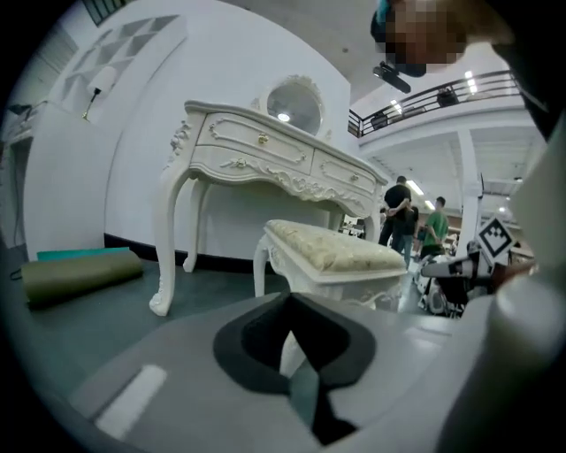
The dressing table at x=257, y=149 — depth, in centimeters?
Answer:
38.0 cm
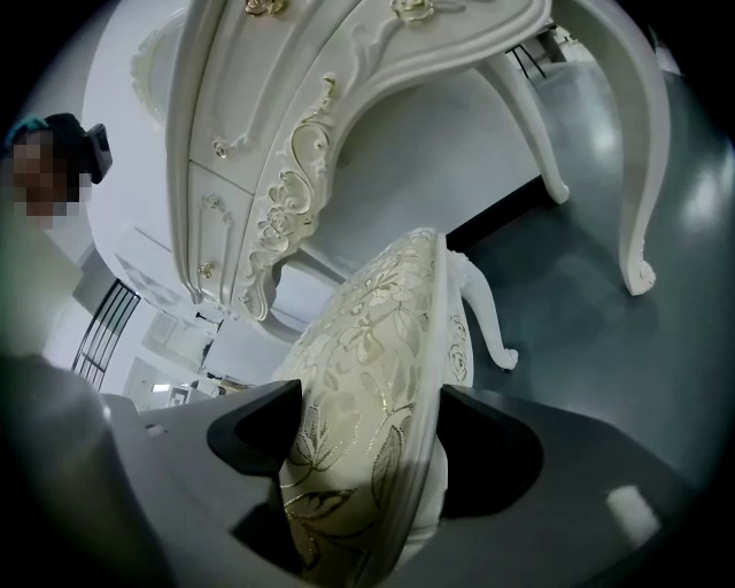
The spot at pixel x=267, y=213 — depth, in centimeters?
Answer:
19.3 cm
